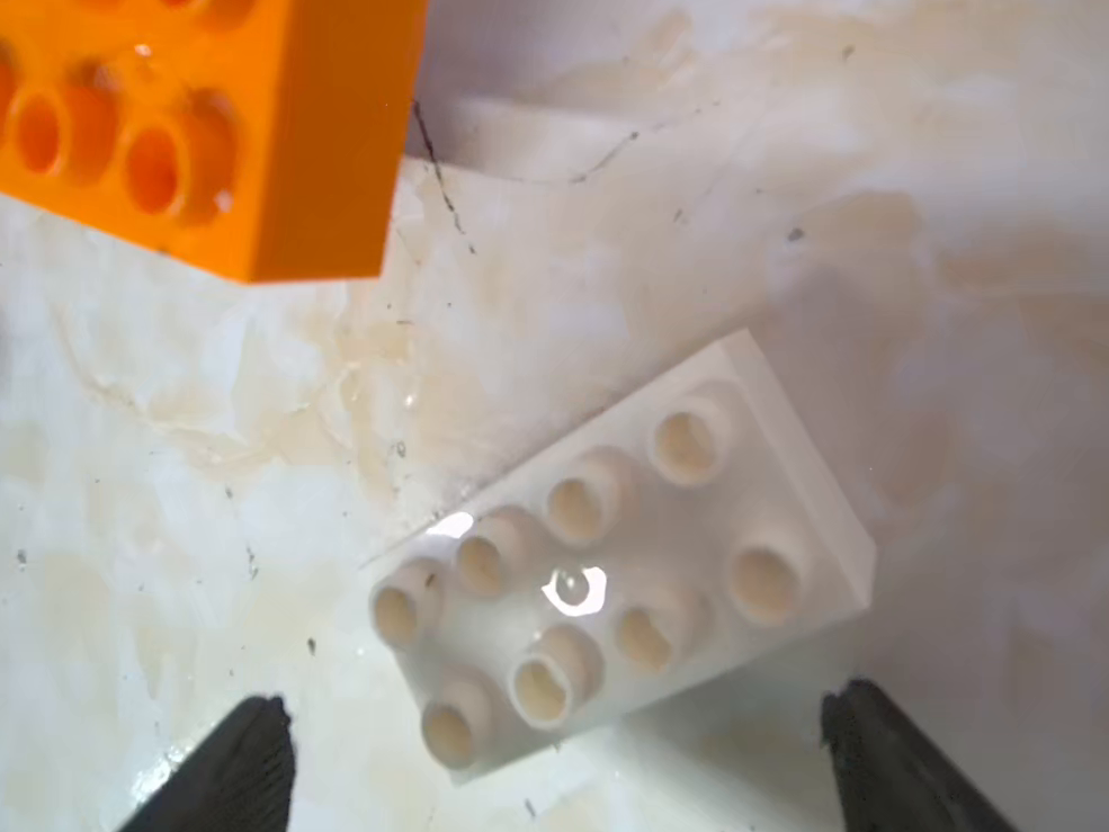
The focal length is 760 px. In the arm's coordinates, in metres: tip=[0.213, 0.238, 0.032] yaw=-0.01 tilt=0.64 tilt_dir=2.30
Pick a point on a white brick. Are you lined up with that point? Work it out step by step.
White brick: pixel (626, 554)
Where the gripper would land if it went straight down: (571, 734)
Gap right in the image ≈ 0.007 m
Gap up in the image ≈ 0.022 m
Image right, in the arm's axes = (cos(yaw), sin(yaw)) = (cos(-0.01), sin(-0.01)) = (1.000, -0.010)
Image up, in the arm's axes = (-sin(yaw), cos(yaw)) = (0.010, 1.000)
Move = gap right * image right + gap up * image up = 0.007 * (1.000, -0.010) + 0.022 * (0.010, 1.000) = (0.007, 0.022) m
Goal = tip + move = (0.213, 0.238) + (0.007, 0.022) = (0.220, 0.260) m
Length of the move = sqrt(0.007^2 + 0.022^2) = 0.023 m
Lined up (within 0.02 m)? 0.023 >= 0.02, so no
